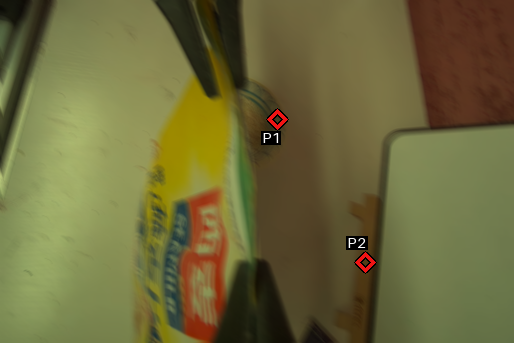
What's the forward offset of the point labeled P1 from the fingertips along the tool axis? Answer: roughly 10.1 in
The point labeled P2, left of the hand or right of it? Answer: right
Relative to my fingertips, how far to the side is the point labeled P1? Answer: right 1.5 in
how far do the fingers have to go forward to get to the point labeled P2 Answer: roughly 6.3 in
